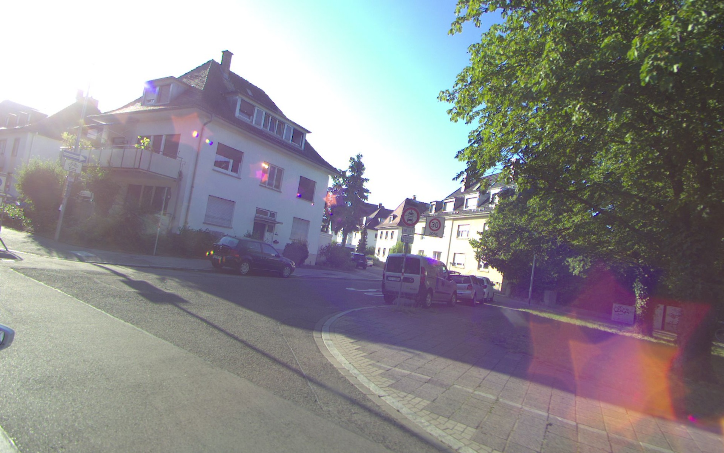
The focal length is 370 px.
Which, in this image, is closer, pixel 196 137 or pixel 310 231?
pixel 196 137

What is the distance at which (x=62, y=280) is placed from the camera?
752 cm

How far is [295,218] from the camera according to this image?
25.4 metres

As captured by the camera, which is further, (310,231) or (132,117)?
(310,231)

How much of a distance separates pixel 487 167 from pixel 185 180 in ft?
50.0

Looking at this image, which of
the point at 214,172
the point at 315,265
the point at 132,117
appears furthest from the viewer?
the point at 315,265

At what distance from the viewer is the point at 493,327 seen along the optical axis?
10347 mm

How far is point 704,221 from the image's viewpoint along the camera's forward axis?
731cm

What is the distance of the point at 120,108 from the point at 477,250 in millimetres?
27910

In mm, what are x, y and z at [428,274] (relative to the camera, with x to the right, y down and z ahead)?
(2350, 1322, 13436)

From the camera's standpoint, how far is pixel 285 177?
24.1 m

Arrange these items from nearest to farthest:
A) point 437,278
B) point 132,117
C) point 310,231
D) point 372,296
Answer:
point 437,278
point 372,296
point 132,117
point 310,231

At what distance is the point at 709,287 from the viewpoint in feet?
24.2

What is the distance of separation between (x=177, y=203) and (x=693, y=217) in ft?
64.0

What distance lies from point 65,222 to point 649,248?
23.2 meters

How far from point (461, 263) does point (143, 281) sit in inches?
1422

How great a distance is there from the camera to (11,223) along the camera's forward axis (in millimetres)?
19287

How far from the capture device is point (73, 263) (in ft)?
34.3

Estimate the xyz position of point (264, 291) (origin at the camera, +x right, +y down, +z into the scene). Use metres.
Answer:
(-2.91, 1.55, 10.91)

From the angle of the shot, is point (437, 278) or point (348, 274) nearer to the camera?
point (437, 278)

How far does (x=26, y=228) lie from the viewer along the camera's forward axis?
17.7 metres

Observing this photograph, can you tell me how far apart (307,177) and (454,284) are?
14.1 meters

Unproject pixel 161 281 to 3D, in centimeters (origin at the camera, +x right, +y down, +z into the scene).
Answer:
(-513, 108, 944)
